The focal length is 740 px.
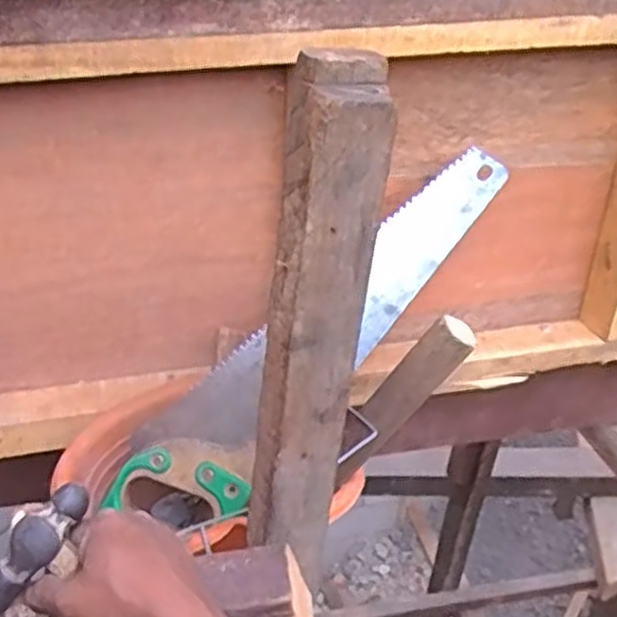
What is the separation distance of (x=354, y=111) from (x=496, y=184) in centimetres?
38.4

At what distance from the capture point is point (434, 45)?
65.8cm

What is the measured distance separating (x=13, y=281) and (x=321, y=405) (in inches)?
15.57

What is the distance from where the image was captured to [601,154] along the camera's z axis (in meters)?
0.823

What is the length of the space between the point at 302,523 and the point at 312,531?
12 millimetres

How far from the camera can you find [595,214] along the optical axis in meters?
0.866

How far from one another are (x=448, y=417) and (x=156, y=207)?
459mm

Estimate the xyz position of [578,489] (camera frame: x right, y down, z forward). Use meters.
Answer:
(0.683, 0.463, 1.995)

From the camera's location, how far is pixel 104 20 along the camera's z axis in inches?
22.07

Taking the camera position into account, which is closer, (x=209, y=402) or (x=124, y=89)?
(x=124, y=89)

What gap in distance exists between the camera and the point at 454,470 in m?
1.605

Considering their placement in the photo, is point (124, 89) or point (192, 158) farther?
point (192, 158)

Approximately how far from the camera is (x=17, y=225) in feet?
2.263

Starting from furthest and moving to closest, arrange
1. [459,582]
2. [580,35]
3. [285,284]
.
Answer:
[459,582]
[580,35]
[285,284]

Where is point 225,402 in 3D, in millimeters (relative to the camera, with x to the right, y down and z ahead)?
(-81, 91, 715)

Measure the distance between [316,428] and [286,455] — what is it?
28 millimetres

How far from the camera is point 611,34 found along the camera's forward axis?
27.44 inches

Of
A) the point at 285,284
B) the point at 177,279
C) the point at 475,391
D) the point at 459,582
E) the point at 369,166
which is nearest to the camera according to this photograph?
the point at 369,166

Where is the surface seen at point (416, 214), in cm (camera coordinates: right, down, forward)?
(10.4, -9.2, 73.6)

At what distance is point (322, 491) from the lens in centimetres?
53.0

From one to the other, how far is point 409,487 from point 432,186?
1336mm

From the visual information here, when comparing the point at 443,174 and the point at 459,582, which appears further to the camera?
the point at 459,582

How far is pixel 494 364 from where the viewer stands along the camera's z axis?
87.0 cm
